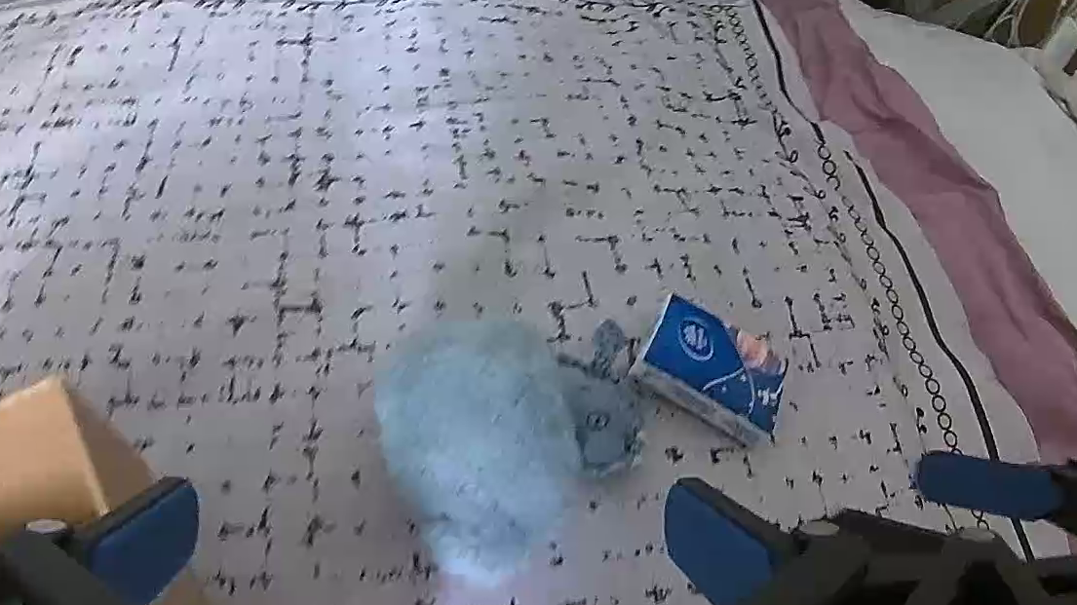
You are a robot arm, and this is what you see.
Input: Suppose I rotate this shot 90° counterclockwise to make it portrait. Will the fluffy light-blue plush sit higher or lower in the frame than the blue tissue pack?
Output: Lower
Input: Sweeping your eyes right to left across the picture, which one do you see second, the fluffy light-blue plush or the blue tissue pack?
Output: The fluffy light-blue plush
